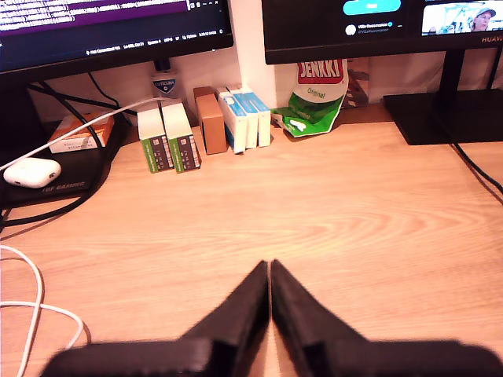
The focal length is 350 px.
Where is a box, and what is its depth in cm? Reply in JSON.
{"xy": [210, 115], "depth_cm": 48.1}
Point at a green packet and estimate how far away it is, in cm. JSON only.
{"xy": [315, 104], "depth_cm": 56.3}
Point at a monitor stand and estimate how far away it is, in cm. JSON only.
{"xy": [470, 114], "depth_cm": 52.1}
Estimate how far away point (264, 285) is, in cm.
10.9
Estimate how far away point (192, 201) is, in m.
0.41
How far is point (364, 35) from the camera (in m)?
0.44
